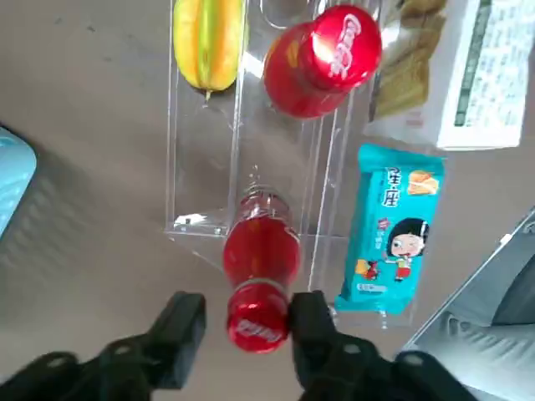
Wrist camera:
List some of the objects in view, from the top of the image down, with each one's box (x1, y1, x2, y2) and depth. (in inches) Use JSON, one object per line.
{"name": "clear plastic tray", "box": [166, 0, 380, 302], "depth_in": 14.7}
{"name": "white snack package", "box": [365, 0, 535, 150], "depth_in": 5.0}
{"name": "red soda bottle", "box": [263, 5, 382, 118], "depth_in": 4.6}
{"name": "light blue plastic container", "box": [0, 127, 37, 237], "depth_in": 13.1}
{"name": "blue snack packet", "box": [335, 145, 444, 314], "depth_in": 8.0}

